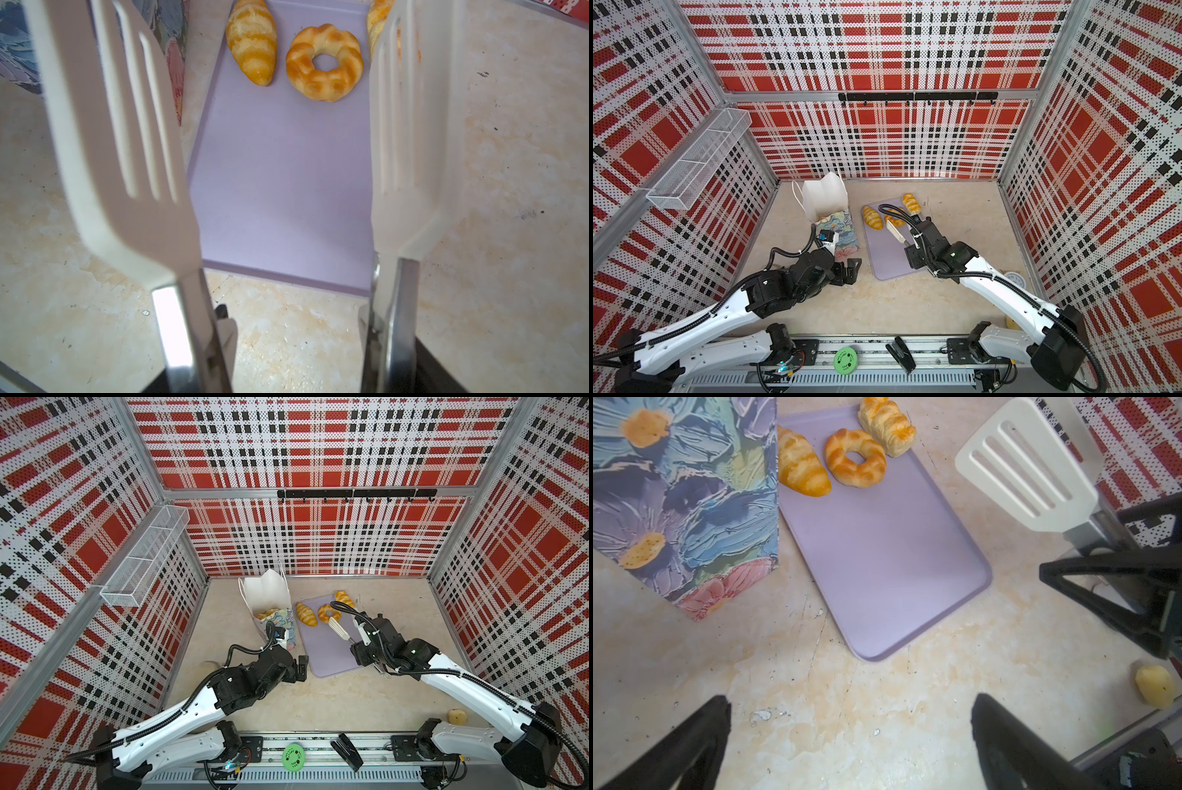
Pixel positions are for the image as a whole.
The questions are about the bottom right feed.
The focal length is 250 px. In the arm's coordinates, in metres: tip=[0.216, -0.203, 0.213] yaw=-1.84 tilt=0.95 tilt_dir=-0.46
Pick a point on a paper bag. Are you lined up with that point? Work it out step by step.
Paper bag: at (644, 464)
Where the gripper would land if lowered straight down: (801, 704)
Gap right in the picture ≈ -0.094 m
Gap up in the picture ≈ 0.094 m
Picture right, in the arm's axes = (cos(yaw), sin(yaw)) = (cos(-1.84), sin(-1.84)) = (-0.266, -0.964)
Picture up, in the arm's axes = (-sin(yaw), cos(yaw)) = (0.964, -0.266)
Move = gap right · picture right + gap up · picture up = -0.094 · (-0.266, -0.964) + 0.094 · (0.964, -0.266) = (0.116, 0.066) m
Target = tip + move = (0.216, -0.203) + (0.116, 0.066) = (0.332, -0.137) m
Length of the move = √(0.116² + 0.066²) = 0.133 m
Lined up (within 0.02 m)? 0.133 ≥ 0.02, so no
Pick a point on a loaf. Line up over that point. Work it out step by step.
Loaf: at (888, 424)
Where the gripper would land if lowered straight down: (801, 704)
Gap right in the picture ≈ 0.107 m
Gap up in the picture ≈ 0.382 m
Picture right, in the arm's axes = (cos(yaw), sin(yaw)) = (cos(-1.84), sin(-1.84)) = (-0.266, -0.964)
Picture up, in the arm's axes = (-sin(yaw), cos(yaw)) = (0.964, -0.266)
Move = gap right · picture right + gap up · picture up = 0.107 · (-0.266, -0.964) + 0.382 · (0.964, -0.266) = (0.340, -0.205) m
Target = tip + move = (0.216, -0.203) + (0.340, -0.205) = (0.556, -0.408) m
Length of the move = √(0.340² + (-0.205)²) = 0.397 m
Lined up to begin with (within 0.02 m)? 0.397 ≥ 0.02, so no
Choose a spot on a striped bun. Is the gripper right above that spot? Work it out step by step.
Striped bun: at (801, 464)
Where the gripper would land if lowered straight down: (801, 704)
Gap right in the picture ≈ -0.025 m
Gap up in the picture ≈ 0.274 m
Picture right, in the arm's axes = (cos(yaw), sin(yaw)) = (cos(-1.84), sin(-1.84)) = (-0.266, -0.964)
Picture up, in the arm's axes = (-sin(yaw), cos(yaw)) = (0.964, -0.266)
Move = gap right · picture right + gap up · picture up = -0.025 · (-0.266, -0.964) + 0.274 · (0.964, -0.266) = (0.271, -0.049) m
Target = tip + move = (0.216, -0.203) + (0.271, -0.049) = (0.487, -0.252) m
Length of the move = √(0.271² + (-0.049)²) = 0.275 m
Lined up (within 0.02 m)? 0.275 ≥ 0.02, so no
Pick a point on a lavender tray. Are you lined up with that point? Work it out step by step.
Lavender tray: at (874, 560)
Where the gripper would land if lowered straight down: (801, 704)
Gap right in the picture ≈ 0.090 m
Gap up in the picture ≈ 0.171 m
Picture right, in the arm's axes = (cos(yaw), sin(yaw)) = (cos(-1.84), sin(-1.84)) = (-0.266, -0.964)
Picture up, in the arm's axes = (-sin(yaw), cos(yaw)) = (0.964, -0.266)
Move = gap right · picture right + gap up · picture up = 0.090 · (-0.266, -0.964) + 0.171 · (0.964, -0.266) = (0.141, -0.132) m
Target = tip + move = (0.216, -0.203) + (0.141, -0.132) = (0.357, -0.335) m
Length of the move = √(0.141² + (-0.132)²) = 0.193 m
Lined up (within 0.02 m)? 0.193 ≥ 0.02, so no
